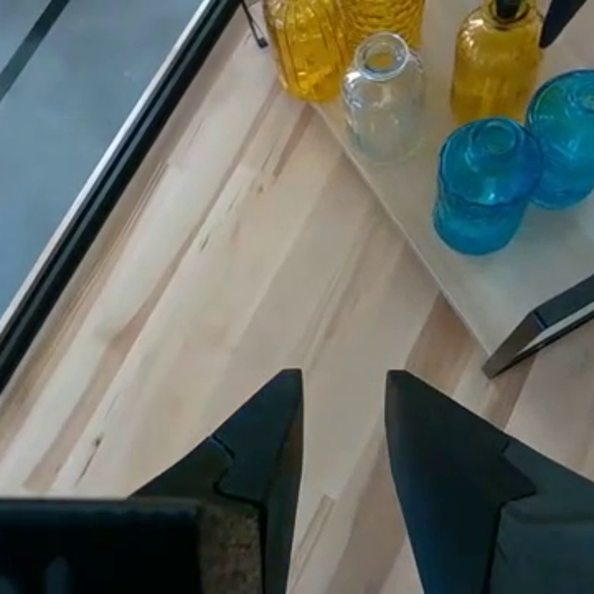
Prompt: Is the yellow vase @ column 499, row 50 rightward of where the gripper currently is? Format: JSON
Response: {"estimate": true}

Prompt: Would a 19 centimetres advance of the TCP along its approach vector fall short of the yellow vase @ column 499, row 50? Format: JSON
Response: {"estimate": true}

